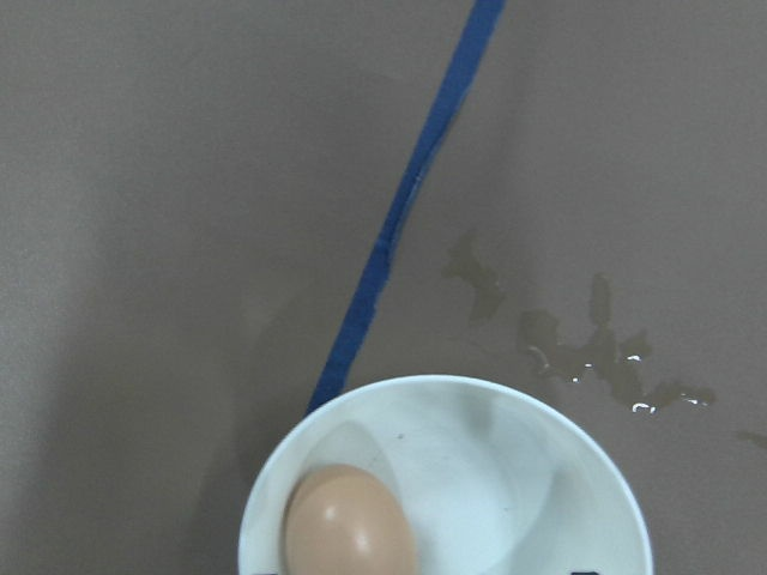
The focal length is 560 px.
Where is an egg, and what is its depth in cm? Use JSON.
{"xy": [328, 536], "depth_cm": 18.5}
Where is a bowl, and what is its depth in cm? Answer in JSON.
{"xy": [505, 488], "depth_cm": 20.5}
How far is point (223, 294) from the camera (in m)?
0.21
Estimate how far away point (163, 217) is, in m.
0.21
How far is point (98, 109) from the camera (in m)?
0.21
